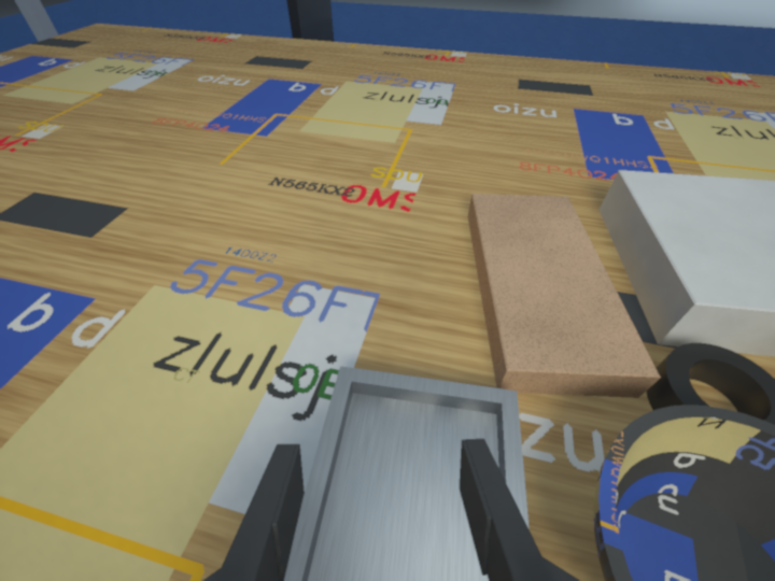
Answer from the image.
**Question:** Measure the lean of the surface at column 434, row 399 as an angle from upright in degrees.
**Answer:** About 2 deg.

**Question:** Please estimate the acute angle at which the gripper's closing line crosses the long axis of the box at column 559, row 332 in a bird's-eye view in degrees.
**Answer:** About 86 deg.

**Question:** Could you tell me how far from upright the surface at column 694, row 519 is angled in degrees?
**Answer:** About 90 deg.

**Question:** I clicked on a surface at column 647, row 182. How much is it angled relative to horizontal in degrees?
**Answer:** About 0 deg.

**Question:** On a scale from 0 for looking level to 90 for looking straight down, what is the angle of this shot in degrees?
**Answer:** About 47 deg.

